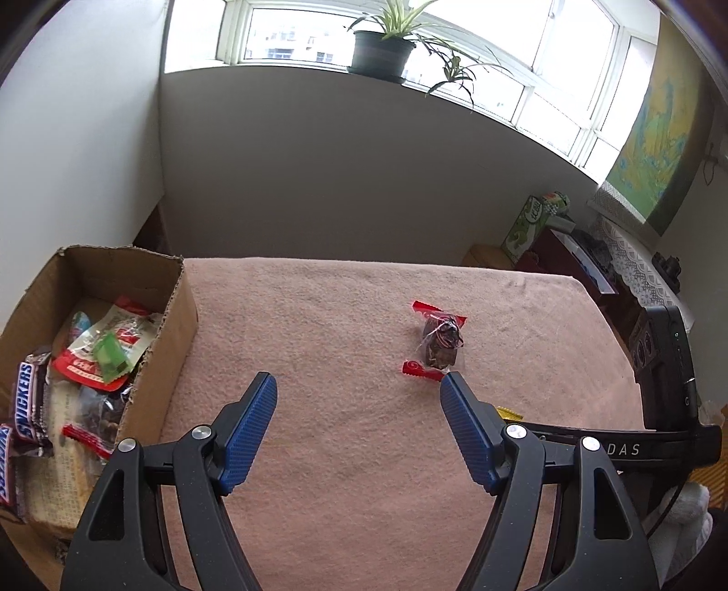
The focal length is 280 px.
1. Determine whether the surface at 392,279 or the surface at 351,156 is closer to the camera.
surface at 392,279
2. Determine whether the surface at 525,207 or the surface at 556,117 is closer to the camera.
surface at 525,207
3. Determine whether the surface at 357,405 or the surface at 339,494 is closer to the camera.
surface at 339,494
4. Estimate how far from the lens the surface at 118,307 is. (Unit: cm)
17.9
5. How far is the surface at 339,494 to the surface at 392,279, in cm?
21.6
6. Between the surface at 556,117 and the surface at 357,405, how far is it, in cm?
215.7
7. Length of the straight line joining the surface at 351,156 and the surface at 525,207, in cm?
63.5
